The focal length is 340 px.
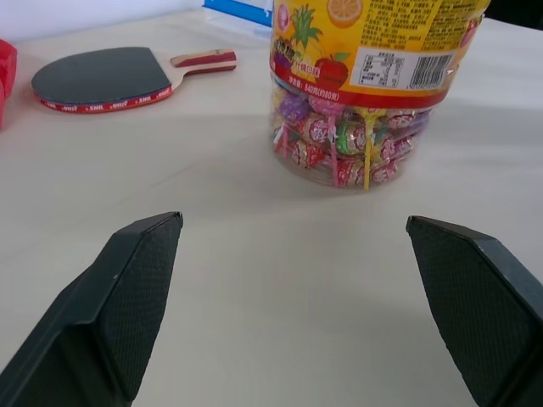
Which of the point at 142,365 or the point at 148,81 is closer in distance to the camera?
the point at 142,365

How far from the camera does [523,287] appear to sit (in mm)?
61

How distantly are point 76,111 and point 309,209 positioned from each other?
246mm

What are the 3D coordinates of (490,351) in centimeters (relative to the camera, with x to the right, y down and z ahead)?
(4.3, 2.9, 6.5)

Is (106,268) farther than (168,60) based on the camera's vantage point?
No

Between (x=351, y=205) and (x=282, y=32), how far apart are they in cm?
13.1

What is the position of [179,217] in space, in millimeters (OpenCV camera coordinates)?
(-28, 4, 101)

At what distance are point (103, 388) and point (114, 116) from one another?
0.317m

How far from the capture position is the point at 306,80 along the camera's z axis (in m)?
0.203

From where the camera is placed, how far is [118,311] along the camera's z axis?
0.201ft

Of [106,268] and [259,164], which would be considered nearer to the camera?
[106,268]

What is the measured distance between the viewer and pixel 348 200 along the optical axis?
261 mm

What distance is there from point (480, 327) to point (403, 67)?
155 mm

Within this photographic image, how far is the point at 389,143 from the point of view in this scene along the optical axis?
22.7 cm

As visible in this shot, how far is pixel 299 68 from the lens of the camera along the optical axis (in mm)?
202

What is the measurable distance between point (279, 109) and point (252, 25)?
0.391m

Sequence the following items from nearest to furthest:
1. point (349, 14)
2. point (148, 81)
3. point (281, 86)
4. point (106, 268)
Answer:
point (106, 268) → point (349, 14) → point (281, 86) → point (148, 81)

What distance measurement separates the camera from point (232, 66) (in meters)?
0.405

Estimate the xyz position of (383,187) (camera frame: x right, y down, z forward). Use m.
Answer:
(0.091, -0.014, 0.272)

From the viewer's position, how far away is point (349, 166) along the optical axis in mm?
239

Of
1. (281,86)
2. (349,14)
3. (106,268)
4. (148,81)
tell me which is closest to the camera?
(106,268)

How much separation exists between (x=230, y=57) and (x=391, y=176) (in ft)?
0.829

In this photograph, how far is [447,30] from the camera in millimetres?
173
